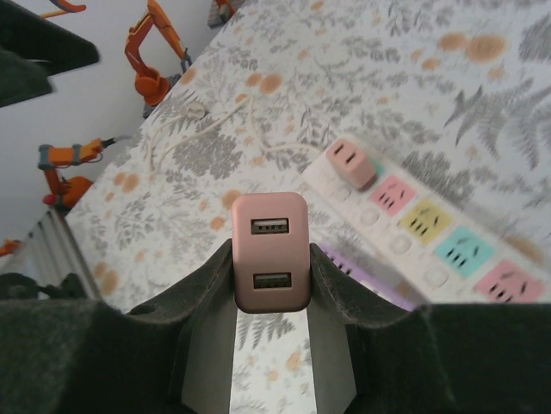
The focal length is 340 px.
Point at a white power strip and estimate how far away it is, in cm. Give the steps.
Position in the image: (442, 252)
Endpoints: (401, 273), (450, 204)
Size in pixels = √((450 - 401)² + (273 - 204)²) = 85 px
Real size ≈ 7.8 cm
Depth = focal length · real size / size in pixels = 340 · 7.8 / 85 = 31.2 cm
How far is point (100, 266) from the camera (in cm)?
56.0
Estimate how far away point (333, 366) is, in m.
0.081
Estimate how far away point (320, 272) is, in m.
0.106
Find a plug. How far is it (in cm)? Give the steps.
Position in the image: (270, 241)
Endpoints: (268, 193), (273, 311)
Size in pixels = √((273 - 268)² + (311 - 193)²) = 118 px
Real size ≈ 4.0 cm
Depth = focal length · real size / size in pixels = 340 · 4.0 / 118 = 11.5 cm
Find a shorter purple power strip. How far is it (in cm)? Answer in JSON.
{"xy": [381, 286], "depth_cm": 30.9}
